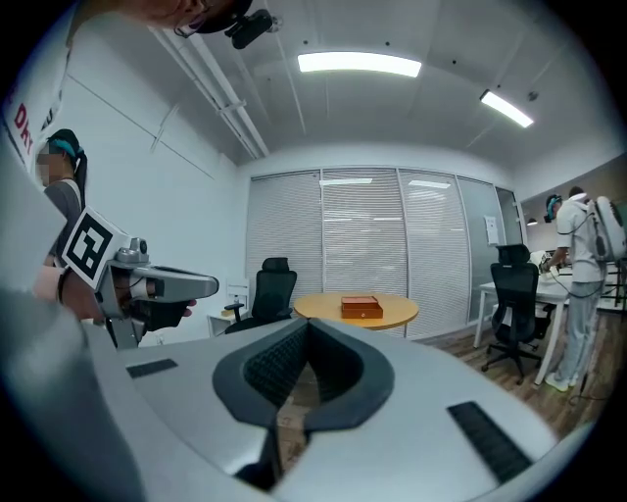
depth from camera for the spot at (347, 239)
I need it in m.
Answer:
It's about 1.83 meters away.
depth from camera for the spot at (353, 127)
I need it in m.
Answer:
It's about 1.95 meters away.
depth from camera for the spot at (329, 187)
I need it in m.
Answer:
It's about 1.92 meters away.
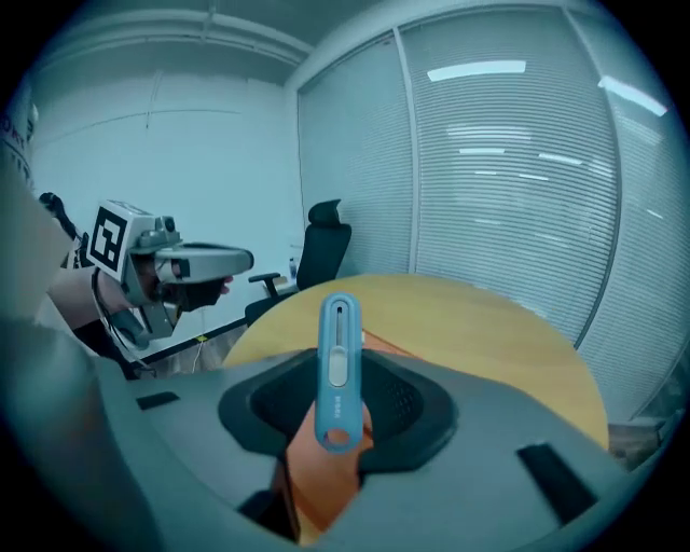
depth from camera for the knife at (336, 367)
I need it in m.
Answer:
It's about 0.10 meters away.
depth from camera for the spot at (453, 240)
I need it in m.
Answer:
It's about 0.75 meters away.
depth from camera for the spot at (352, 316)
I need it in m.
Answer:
It's about 0.11 meters away.
